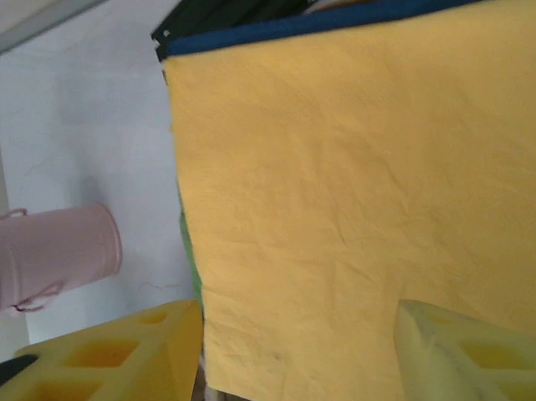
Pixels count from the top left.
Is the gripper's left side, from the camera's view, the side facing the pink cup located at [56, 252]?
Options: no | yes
yes
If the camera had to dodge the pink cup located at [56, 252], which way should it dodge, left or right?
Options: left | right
right
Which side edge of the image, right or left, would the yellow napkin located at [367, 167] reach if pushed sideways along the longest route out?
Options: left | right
left
